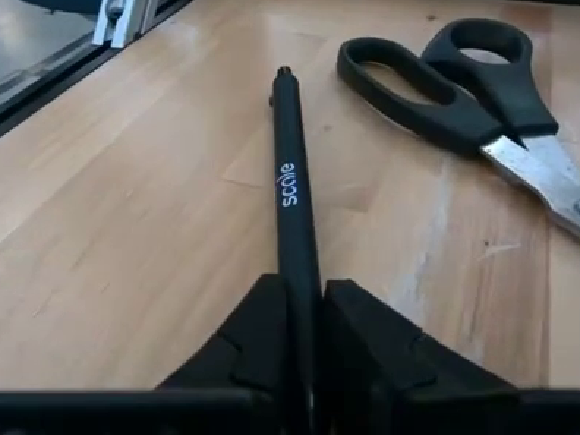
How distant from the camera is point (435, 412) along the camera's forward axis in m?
0.05

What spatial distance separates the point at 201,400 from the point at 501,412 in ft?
0.08

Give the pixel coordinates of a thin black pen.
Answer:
[287, 182]

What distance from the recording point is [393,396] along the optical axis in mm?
62

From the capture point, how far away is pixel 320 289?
9.2 centimetres

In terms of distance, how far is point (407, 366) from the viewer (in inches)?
2.60

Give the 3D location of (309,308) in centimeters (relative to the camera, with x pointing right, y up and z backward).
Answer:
(0.3, -1.7, -9.0)

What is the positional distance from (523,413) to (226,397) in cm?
2.3

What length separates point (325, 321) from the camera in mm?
91

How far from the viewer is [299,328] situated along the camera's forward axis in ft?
0.29

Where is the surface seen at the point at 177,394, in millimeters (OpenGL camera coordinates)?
(-8, -13, -35)

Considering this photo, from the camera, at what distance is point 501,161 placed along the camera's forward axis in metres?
0.12

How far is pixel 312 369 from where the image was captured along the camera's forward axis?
85mm
